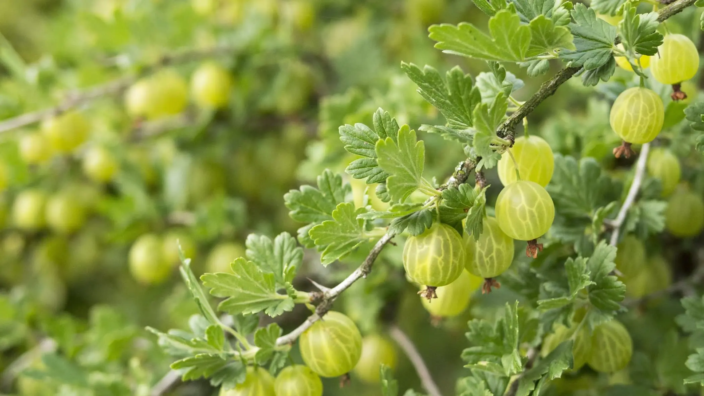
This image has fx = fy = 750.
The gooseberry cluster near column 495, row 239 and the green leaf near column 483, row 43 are 5.7 centimeters apart.
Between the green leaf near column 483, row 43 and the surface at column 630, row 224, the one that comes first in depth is the green leaf near column 483, row 43.
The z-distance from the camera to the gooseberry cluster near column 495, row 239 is 21.6 centimeters.
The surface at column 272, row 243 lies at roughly 24.0 centimeters from the camera.
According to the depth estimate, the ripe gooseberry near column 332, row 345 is 22.3 centimeters from the camera.
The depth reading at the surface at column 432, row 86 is 20.2 centimeters.
